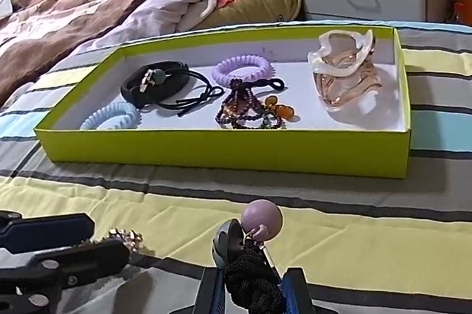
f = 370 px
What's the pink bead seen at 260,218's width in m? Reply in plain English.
0.014 m
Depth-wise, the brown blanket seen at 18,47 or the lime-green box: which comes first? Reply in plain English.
The lime-green box is nearer.
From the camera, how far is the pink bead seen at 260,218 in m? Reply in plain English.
The depth is 0.127 m.
